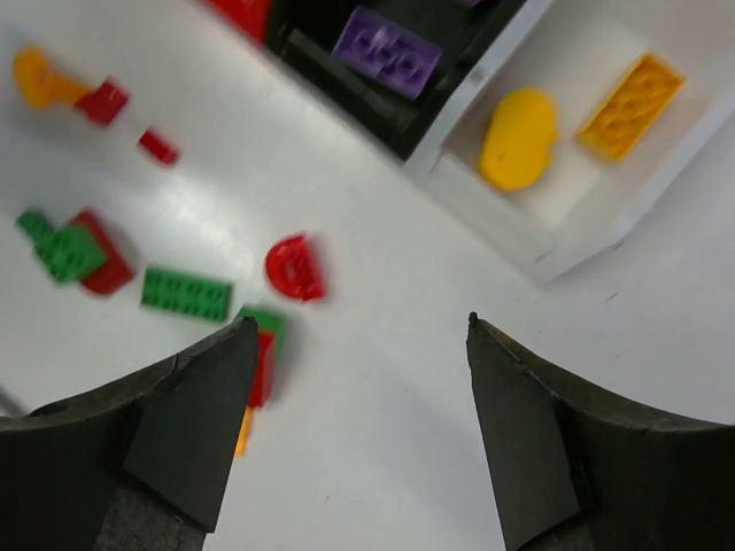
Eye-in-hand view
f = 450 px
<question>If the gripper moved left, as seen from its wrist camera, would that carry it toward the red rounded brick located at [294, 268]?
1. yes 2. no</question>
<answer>1</answer>
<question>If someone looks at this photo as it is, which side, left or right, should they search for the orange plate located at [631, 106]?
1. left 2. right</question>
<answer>2</answer>
